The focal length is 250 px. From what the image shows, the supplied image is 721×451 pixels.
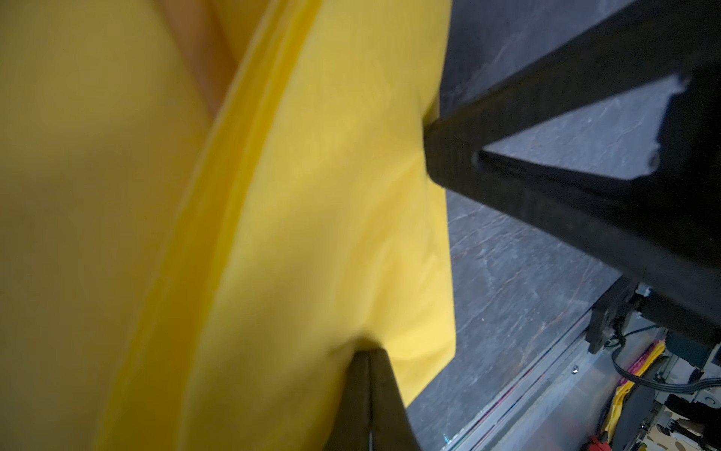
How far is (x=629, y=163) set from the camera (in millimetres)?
177

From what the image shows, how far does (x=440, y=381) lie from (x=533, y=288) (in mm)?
80

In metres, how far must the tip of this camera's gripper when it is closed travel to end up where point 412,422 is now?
0.068

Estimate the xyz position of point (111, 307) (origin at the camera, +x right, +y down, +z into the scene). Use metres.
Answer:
(-0.053, 0.017, 0.053)

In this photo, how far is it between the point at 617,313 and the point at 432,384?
261 mm

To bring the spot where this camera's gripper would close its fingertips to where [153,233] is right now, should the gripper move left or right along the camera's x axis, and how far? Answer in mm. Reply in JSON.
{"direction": "left", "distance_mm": 43}

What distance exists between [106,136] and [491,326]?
17.2cm

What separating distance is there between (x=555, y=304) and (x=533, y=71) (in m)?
0.192

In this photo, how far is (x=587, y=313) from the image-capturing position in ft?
0.779

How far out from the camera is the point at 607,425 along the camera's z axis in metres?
0.469

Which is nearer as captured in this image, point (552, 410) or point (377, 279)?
point (377, 279)

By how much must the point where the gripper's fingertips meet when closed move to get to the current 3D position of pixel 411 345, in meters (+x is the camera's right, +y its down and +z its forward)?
(0.020, -0.004, 0.010)

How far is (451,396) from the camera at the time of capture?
0.149m

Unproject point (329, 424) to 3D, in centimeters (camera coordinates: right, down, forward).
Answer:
(-1.2, 6.4, 8.5)

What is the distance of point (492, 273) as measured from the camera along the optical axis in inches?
5.10

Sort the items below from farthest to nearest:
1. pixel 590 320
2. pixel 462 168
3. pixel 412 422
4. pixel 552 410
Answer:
pixel 552 410 → pixel 590 320 → pixel 412 422 → pixel 462 168

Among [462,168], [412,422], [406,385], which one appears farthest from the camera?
[412,422]

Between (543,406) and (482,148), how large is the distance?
31.1cm

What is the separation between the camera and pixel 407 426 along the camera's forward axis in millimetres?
62

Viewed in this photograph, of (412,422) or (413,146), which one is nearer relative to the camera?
(413,146)

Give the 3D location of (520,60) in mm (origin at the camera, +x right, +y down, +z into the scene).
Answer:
(57, -55, 93)

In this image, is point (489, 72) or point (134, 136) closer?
point (134, 136)

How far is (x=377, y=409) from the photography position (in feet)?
0.219

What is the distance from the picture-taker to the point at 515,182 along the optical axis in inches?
2.49

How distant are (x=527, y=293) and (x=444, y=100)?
0.433 ft

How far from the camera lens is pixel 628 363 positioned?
0.455 meters

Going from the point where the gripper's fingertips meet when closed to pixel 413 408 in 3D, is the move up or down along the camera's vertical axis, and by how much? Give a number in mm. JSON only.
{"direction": "down", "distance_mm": 39}
